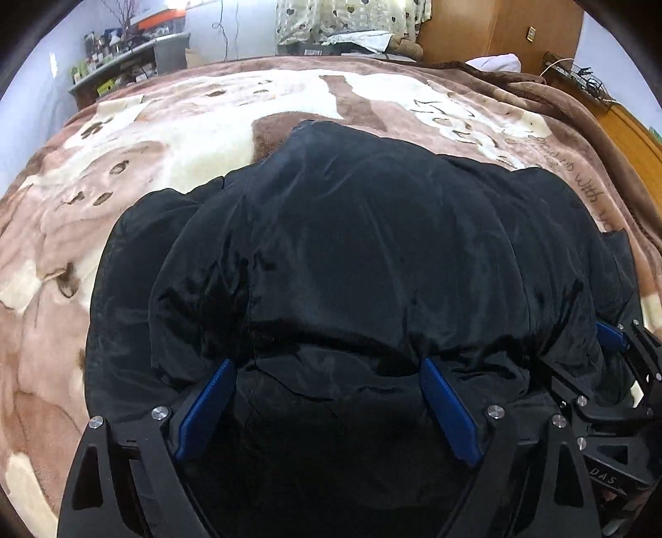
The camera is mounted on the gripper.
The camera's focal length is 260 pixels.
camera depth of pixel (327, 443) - 8.7 cm
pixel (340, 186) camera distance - 10.9 cm
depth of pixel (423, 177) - 11.8 cm
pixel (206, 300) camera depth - 10.0 cm
